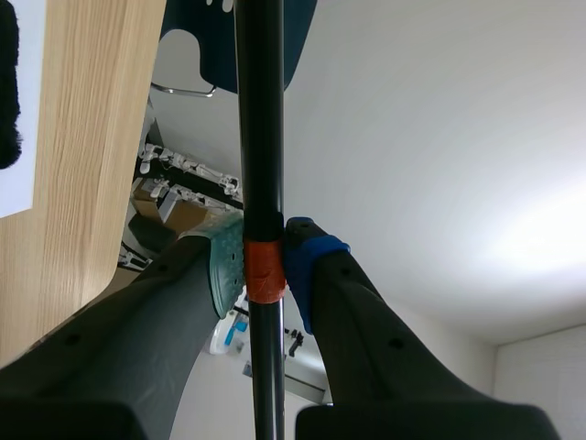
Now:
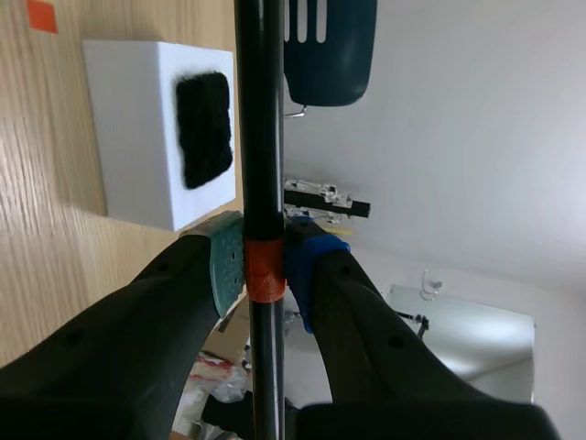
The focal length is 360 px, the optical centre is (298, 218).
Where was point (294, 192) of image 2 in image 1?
[191, 176]
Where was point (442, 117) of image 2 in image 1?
[358, 137]
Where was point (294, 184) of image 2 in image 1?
[193, 167]
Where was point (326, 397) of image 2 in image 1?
[187, 395]
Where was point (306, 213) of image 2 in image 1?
[201, 200]
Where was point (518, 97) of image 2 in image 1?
[430, 137]
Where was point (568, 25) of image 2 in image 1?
[486, 82]
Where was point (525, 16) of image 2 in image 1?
[453, 61]
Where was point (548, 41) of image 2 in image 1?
[467, 92]
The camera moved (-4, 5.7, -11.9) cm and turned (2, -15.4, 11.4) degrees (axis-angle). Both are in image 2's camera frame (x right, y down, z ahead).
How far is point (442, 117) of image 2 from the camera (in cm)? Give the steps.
Same point in image 1: (358, 137)
Lens distortion: small
With the camera's turn undone = (358, 137) rotated by (-2, 15.4, -11.4) degrees = (445, 123)
Disparity in y = 123 - 117 = 6 px, too small to triangulate
Depth by eye ≈ 143.8 cm
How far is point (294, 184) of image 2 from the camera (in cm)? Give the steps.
Same point in image 1: (193, 167)
Lens distortion: small
With the camera's turn undone = (193, 167) rotated by (-2, 15.4, -11.4) degrees = (286, 193)
Disparity in y = 193 - 184 = 9 px, too small to triangulate
Depth by eye ≈ 199.2 cm
